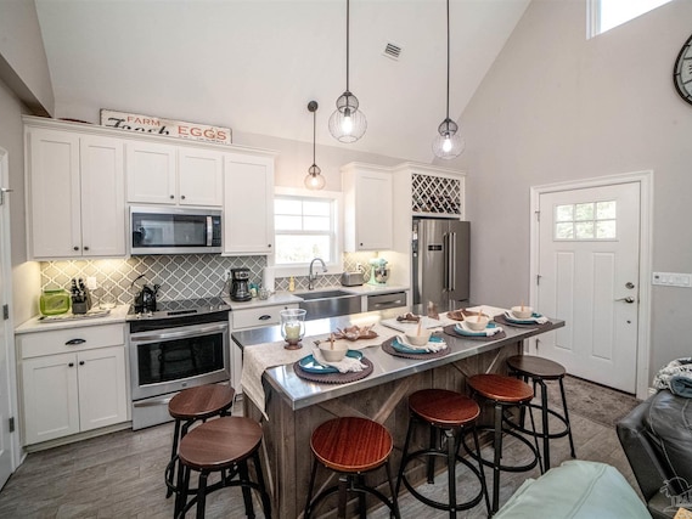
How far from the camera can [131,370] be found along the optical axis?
2.60 metres

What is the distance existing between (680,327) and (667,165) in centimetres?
149

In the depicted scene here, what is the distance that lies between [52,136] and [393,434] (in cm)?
342

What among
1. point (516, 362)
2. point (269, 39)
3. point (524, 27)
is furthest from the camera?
point (524, 27)

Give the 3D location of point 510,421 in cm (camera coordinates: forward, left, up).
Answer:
(254, -128, -127)

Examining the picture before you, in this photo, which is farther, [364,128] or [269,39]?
[269,39]

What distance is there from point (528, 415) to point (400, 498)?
5.44 feet

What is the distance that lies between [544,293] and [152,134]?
15.2ft

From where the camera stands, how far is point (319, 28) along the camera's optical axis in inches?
128

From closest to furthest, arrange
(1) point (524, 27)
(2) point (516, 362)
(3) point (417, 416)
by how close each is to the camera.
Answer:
(3) point (417, 416) → (2) point (516, 362) → (1) point (524, 27)

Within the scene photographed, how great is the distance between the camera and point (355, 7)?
319 centimetres

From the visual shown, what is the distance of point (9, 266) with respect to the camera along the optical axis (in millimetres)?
2157

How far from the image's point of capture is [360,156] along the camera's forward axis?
469 cm

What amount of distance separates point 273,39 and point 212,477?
151 inches

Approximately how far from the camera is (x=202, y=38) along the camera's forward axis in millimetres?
2981

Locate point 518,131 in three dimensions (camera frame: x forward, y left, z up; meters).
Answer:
(4.15, -2.21, 1.64)

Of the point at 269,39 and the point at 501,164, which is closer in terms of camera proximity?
the point at 269,39

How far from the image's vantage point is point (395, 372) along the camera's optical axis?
57.8 inches

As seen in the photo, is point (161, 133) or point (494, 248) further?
point (494, 248)

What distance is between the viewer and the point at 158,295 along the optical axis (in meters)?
3.26

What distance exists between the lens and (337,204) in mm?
4447

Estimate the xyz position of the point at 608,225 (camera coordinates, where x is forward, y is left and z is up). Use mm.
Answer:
(3443, -2772, 361)

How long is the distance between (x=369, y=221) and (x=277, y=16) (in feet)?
8.01
